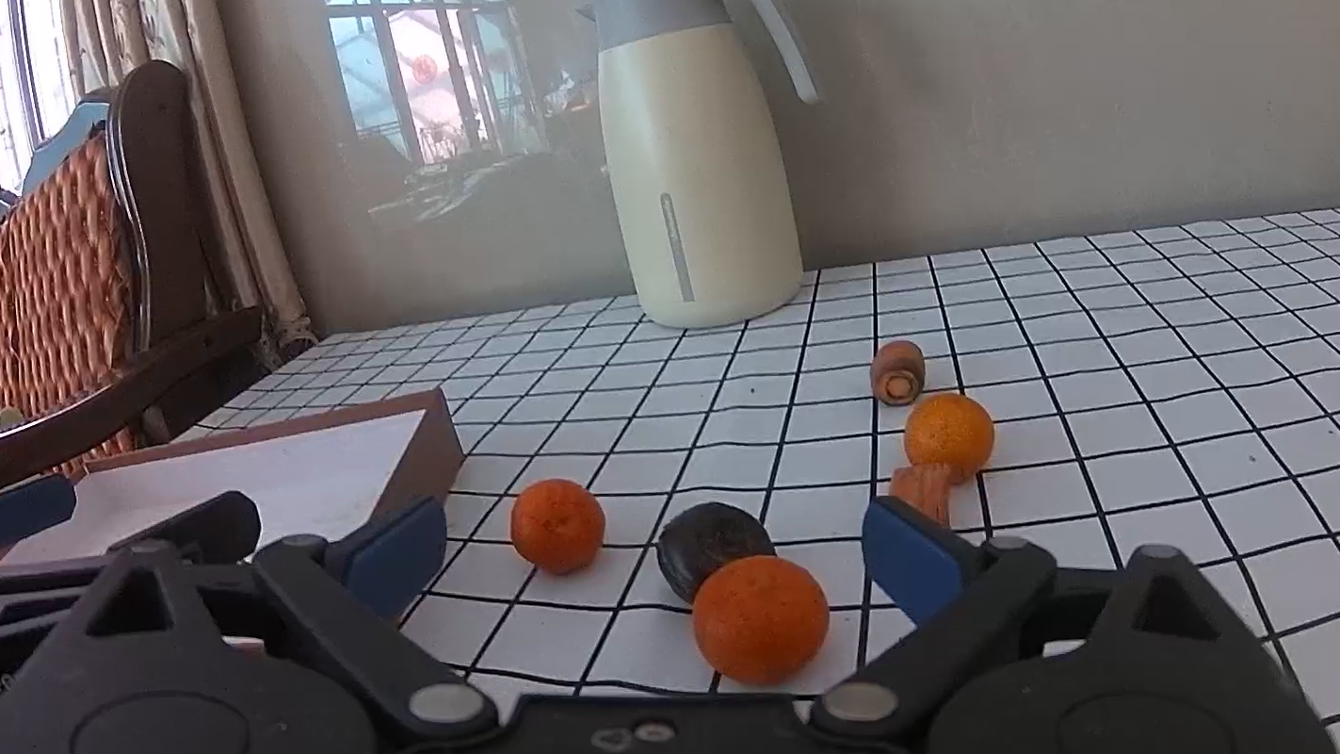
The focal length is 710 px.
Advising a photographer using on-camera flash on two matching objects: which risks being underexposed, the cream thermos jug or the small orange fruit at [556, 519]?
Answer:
The cream thermos jug.
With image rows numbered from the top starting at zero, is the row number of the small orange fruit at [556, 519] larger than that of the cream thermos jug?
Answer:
Yes.
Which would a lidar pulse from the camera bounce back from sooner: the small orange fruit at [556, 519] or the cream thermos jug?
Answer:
The small orange fruit.
